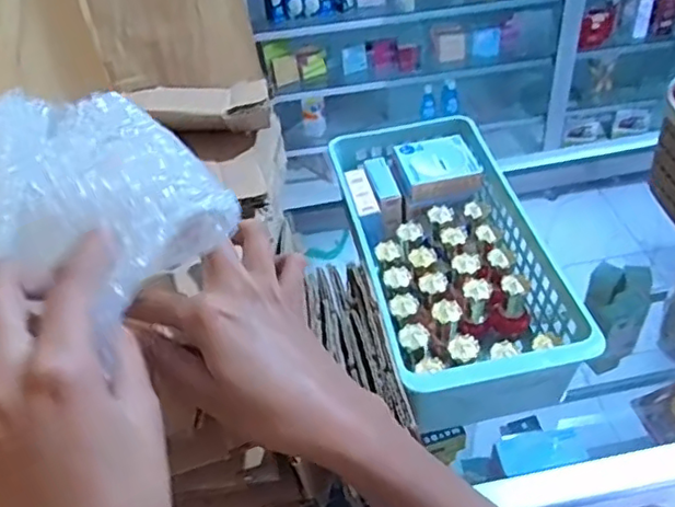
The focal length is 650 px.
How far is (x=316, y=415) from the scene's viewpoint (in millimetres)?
302

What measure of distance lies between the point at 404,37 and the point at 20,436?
6.094 ft

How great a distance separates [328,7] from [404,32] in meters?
0.23

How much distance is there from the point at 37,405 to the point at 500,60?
194.5cm

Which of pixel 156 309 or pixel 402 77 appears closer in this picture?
pixel 156 309

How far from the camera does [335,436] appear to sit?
0.989 feet

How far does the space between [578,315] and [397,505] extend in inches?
7.93

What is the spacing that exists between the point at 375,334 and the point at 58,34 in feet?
1.78

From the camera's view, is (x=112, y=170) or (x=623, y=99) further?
(x=623, y=99)

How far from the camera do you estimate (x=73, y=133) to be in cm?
38.2

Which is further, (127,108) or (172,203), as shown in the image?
(127,108)

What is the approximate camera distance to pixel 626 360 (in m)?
0.76

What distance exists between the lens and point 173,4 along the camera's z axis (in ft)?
2.75

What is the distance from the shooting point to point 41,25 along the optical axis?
2.332 feet

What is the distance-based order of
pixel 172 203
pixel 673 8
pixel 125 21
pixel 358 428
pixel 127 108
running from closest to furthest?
pixel 172 203 → pixel 358 428 → pixel 127 108 → pixel 125 21 → pixel 673 8

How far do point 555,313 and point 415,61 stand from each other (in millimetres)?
1613

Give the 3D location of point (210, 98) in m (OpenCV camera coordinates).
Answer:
(-0.103, -0.123, 0.552)

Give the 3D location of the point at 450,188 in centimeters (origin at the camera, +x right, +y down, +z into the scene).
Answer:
(9.8, -5.3, 57.1)

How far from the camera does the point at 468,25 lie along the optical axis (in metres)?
1.93

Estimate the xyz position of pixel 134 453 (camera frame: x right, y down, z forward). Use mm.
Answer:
(-77, 77, 241)

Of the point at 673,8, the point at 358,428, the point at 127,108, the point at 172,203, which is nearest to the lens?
the point at 172,203

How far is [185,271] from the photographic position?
15.10 inches

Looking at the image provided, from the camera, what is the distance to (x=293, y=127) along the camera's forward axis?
6.709 feet
